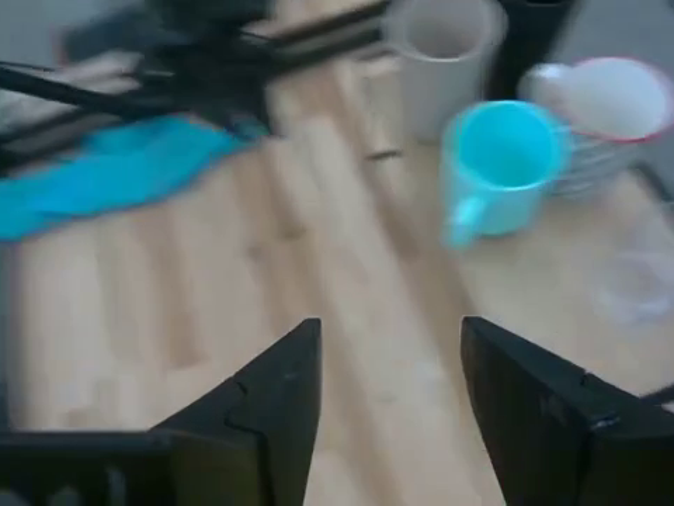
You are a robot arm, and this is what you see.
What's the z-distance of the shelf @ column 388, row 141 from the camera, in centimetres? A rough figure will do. Approximately 66 centimetres.
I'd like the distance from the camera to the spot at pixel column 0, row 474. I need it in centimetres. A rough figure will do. Approximately 4 centimetres.
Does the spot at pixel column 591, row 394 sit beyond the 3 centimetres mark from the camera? Yes.
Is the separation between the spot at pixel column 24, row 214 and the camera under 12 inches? No.
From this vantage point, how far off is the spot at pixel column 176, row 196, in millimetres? Approximately 662 millimetres.
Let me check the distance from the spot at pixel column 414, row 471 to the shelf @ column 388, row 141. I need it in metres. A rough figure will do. Approximately 0.43 metres.
